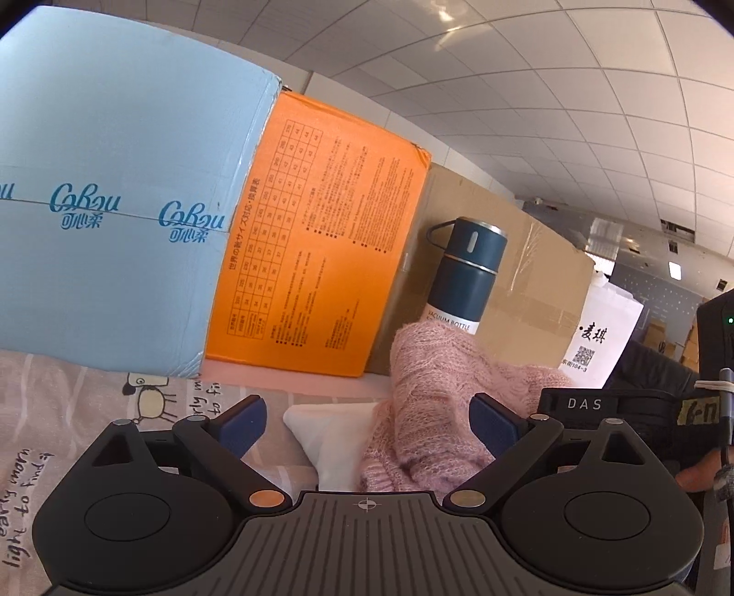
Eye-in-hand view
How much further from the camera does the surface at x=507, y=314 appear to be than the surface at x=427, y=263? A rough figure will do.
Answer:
That's about 88 millimetres.
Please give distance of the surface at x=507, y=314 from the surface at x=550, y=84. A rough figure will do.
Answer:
The distance is about 2737 millimetres.
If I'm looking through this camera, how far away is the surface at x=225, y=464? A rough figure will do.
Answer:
Approximately 72 millimetres.
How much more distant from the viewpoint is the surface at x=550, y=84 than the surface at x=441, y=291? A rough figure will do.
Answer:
Around 1658 millimetres deeper.
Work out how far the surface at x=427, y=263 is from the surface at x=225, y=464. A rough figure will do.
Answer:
Best guess: 359 millimetres.
